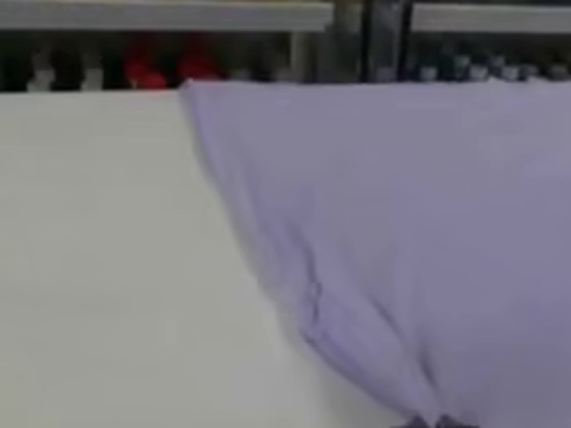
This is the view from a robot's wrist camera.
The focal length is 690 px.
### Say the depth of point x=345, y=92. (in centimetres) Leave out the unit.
51.1

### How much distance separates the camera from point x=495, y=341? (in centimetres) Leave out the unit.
27.5

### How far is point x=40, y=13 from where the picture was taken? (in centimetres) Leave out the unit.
93.0

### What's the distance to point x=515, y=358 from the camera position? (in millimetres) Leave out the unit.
266

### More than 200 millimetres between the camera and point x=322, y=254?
yes

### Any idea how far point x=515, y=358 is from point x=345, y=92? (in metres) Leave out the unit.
0.290

